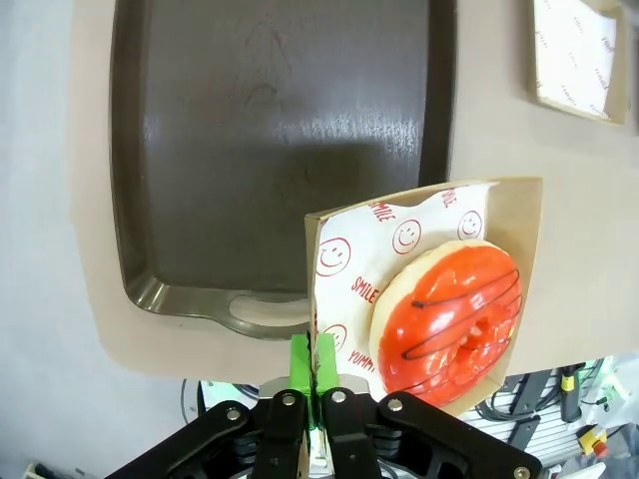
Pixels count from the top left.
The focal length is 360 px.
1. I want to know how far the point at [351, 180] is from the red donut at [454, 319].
7.1 in.
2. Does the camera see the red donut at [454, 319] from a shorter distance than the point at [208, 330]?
Yes.
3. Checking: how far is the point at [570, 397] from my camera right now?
22.8 in.
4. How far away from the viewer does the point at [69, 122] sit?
11.1 in.
